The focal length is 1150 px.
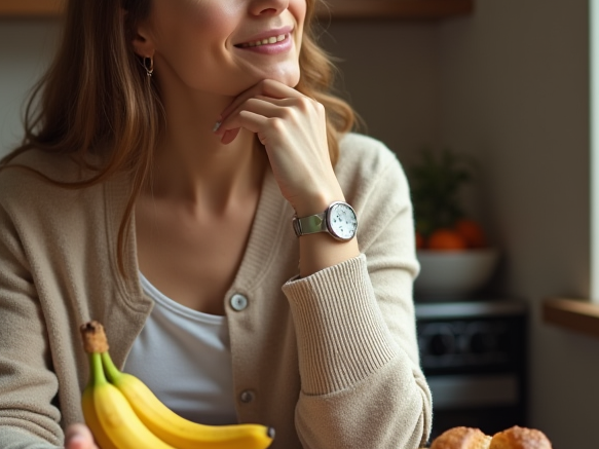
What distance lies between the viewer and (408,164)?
3.41 meters

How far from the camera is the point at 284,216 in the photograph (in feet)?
5.53

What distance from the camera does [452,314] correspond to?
9.06 ft

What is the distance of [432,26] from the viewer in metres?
3.45

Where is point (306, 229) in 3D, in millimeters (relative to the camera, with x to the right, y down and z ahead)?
(9, 7, 1481)

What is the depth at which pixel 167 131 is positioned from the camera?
180 cm

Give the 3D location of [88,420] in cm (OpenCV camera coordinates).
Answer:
(-21, 19, 113)

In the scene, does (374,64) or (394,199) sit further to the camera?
(374,64)

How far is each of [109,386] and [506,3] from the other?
6.79ft

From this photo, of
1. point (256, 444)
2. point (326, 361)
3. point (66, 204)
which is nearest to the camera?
point (256, 444)

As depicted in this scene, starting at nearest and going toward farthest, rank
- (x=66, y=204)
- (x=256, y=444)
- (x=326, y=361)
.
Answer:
(x=256, y=444)
(x=326, y=361)
(x=66, y=204)

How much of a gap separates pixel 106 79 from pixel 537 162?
134 centimetres

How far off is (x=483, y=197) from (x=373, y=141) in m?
1.35

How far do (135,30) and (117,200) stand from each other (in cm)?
29

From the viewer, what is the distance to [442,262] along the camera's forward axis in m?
2.83

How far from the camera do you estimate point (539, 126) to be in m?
2.74

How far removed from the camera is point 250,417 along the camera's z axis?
159 centimetres

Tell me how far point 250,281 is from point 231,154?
0.77 ft

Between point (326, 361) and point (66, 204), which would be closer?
point (326, 361)

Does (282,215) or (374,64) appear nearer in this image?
(282,215)

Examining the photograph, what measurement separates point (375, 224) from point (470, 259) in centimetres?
121

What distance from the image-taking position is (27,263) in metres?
1.58

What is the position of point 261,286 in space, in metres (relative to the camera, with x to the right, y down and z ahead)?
(-0.05, 0.09, 1.62)
